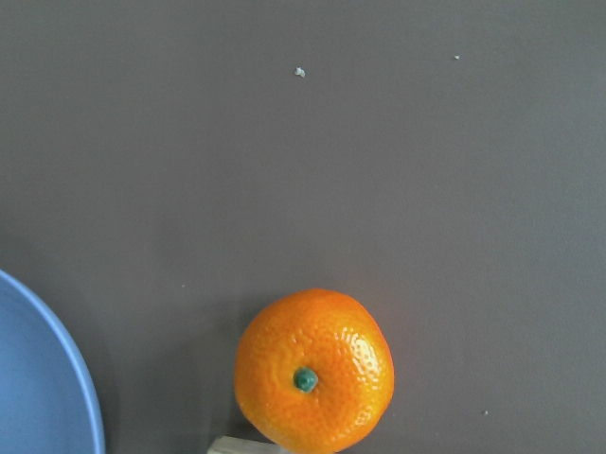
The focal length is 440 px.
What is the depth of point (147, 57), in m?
0.260
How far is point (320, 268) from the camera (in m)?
0.237
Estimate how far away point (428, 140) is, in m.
0.233
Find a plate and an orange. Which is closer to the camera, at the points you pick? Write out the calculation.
Plate: at (49, 404), depth ≈ 24.9 cm
Orange: at (314, 377), depth ≈ 17.6 cm
Comparison: 17.6 < 24.9
Answer: orange
